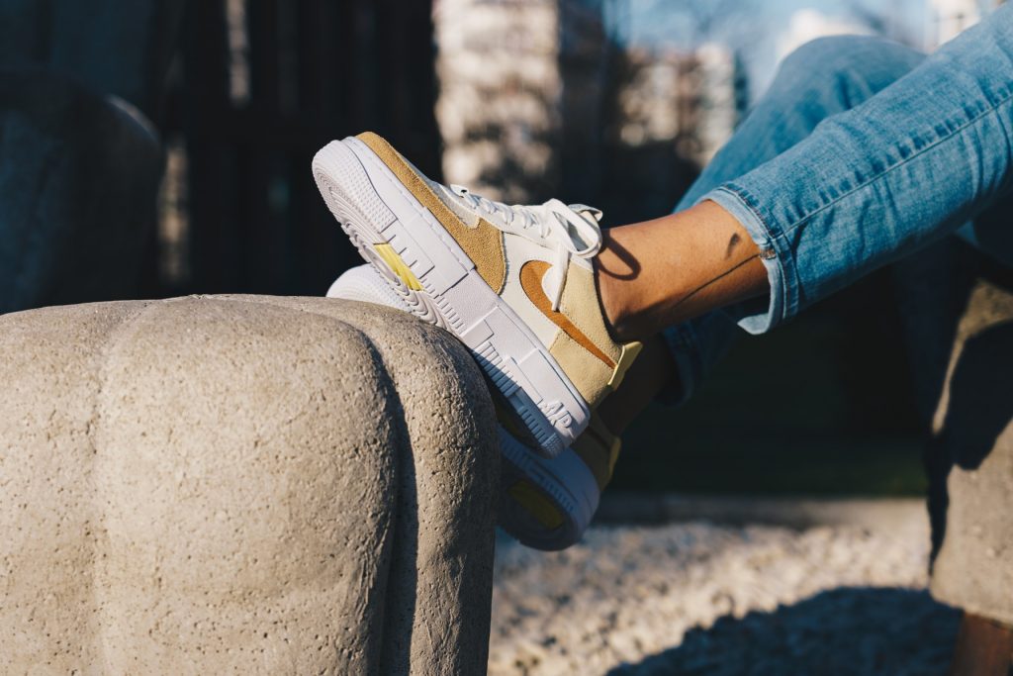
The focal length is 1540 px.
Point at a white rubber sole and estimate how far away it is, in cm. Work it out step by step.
Location: (450, 289)
Endpoints: (325, 145), (575, 437)
Size in pixels = sqrt((575 - 325)^2 + (437 - 145)^2) = 384 px
Physical size ≈ 26.1 cm
Depth = focal length * physical size / size in pixels = 1540 * 26.1 / 384 = 104.7 cm
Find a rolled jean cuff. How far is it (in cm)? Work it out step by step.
Location: (770, 258)
Endpoints: (737, 185), (778, 324)
Size in pixels = sqrt((778 - 737)^2 + (324 - 185)^2) = 145 px
Physical size ≈ 10.4 cm
Depth = focal length * physical size / size in pixels = 1540 * 10.4 / 145 = 110.5 cm
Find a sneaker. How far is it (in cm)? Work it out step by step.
Location: (487, 279)
Endpoints: (331, 142), (607, 391)
Size in pixels = sqrt((607 - 331)^2 + (391 - 142)^2) = 372 px
Physical size ≈ 25.5 cm
Depth = focal length * physical size / size in pixels = 1540 * 25.5 / 372 = 105.6 cm
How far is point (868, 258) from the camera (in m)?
1.118
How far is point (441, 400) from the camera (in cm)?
93.1
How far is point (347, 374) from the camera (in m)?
0.899
